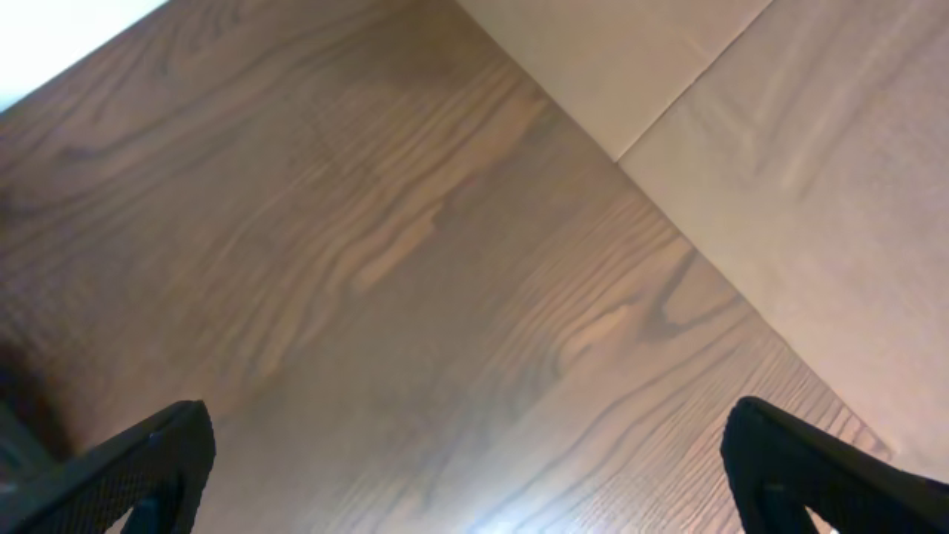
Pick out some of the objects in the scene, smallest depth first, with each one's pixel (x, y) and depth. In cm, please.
1. beige cardboard box: [808, 163], 30.6 cm
2. beige cardboard box: [614, 67], 39.0 cm

